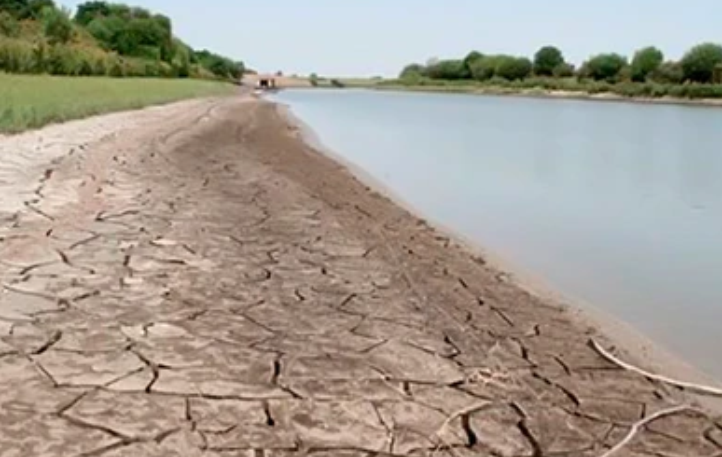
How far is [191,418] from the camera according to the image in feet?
9.69

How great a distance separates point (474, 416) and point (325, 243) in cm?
376

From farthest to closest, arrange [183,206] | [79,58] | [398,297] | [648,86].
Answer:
[648,86]
[79,58]
[183,206]
[398,297]

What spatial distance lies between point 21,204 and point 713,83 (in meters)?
77.4

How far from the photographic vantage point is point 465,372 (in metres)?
3.78

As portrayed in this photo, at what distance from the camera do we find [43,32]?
46.1 meters

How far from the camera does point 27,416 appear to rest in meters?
2.85

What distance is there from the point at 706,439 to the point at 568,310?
2.37 metres

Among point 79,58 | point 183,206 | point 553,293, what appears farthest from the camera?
point 79,58

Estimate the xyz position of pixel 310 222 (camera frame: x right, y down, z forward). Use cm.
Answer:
(-50, -5, 781)

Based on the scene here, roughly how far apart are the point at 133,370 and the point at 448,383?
4.62ft

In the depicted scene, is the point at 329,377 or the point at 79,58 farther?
the point at 79,58

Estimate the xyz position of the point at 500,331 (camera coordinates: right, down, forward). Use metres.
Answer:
(0.85, 0.62, 4.70)

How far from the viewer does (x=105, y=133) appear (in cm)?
1573

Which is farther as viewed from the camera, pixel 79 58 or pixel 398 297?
pixel 79 58

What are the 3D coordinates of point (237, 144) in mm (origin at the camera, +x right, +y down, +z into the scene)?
(-2588, -1757, 16742)

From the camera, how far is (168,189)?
29.8ft

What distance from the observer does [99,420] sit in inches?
113

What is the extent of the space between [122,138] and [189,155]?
7.47 ft

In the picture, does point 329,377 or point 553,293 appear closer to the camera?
point 329,377

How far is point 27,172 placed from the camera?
9234mm

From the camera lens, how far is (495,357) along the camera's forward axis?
4.11 meters

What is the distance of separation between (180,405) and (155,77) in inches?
2303
